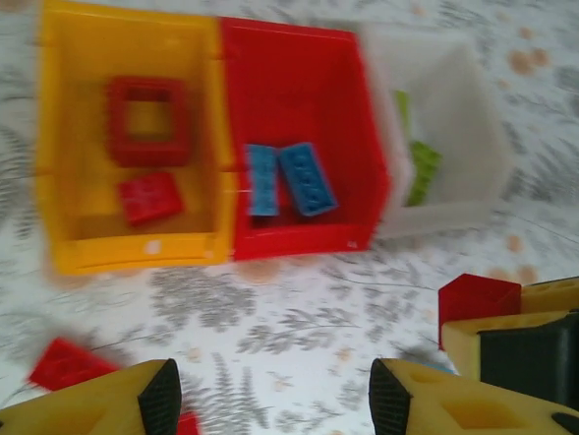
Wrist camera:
From the camera's view, relative to the blue brick at (311, 191), the yellow-orange bin at (90, 43) is on the left.
Gripper direction (vertical, image) to get away from the yellow-orange bin at (90, 43): down.
Sliding the yellow-orange bin at (90, 43) over to the blue brick at (311, 191) would move it in the image in this vertical direction: down.
